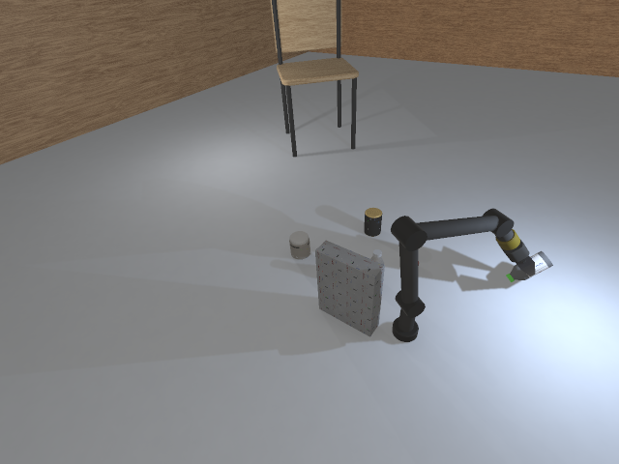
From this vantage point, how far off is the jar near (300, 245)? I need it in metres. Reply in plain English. The camera is 1.38 m from the jar near (300, 245).
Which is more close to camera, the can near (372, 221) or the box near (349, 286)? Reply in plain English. I'd say the box.
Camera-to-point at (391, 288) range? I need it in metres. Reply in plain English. 1.28 m.
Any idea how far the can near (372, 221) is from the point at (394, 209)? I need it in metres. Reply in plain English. Around 0.26 m, point to point.
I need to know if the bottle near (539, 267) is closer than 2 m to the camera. yes
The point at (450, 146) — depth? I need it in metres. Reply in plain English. Approximately 2.16 m.
